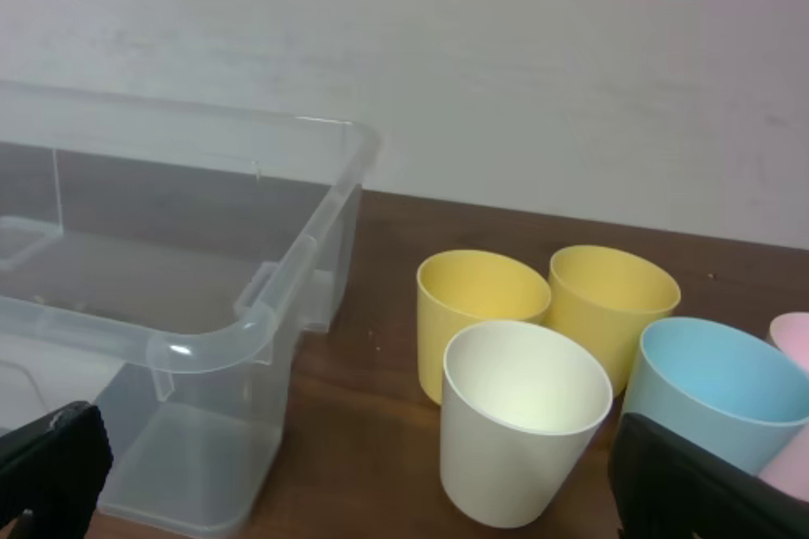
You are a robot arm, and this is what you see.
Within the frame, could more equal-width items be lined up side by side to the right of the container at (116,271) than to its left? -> Yes.
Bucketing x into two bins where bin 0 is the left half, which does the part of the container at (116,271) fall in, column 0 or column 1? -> Column 0.
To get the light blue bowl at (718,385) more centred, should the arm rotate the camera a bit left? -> No.
